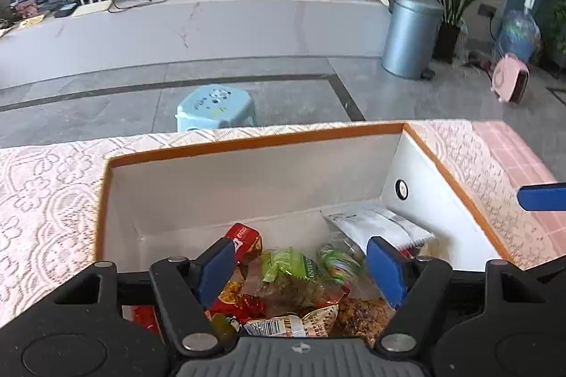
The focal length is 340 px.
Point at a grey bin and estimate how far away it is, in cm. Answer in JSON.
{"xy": [410, 35], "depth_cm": 143.6}
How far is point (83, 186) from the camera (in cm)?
37.0
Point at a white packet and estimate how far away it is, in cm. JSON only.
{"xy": [371, 223], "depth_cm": 30.6}
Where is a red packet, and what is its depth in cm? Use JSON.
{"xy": [244, 238], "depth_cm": 31.6}
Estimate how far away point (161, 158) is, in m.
0.27
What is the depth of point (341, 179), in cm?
35.4
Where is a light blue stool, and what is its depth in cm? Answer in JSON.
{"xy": [215, 108], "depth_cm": 96.9}
